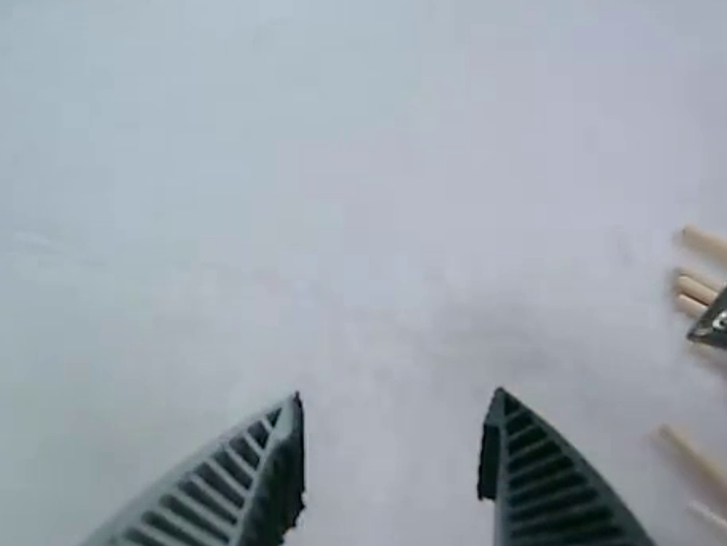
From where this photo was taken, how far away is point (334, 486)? 7.9 inches
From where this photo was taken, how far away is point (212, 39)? 11.5 inches
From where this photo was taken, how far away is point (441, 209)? 9.6 inches
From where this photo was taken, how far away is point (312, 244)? 9.5 inches
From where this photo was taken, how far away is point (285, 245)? 9.5 inches
